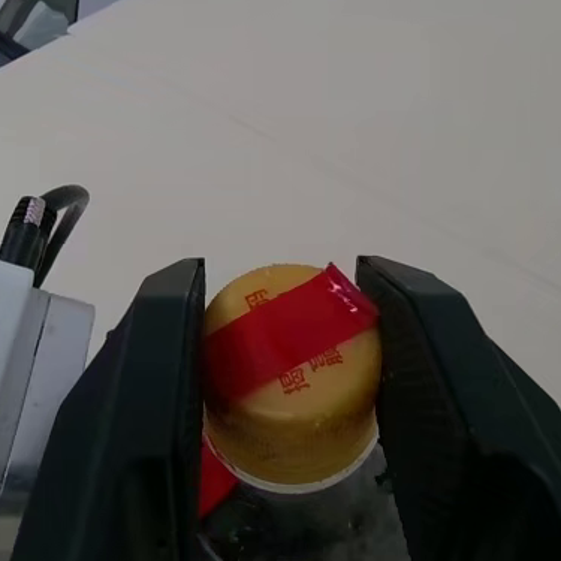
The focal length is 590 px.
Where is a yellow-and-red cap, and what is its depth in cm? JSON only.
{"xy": [289, 362], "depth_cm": 8.1}
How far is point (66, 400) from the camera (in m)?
0.07
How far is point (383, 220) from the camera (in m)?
0.37
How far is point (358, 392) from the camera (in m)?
0.08
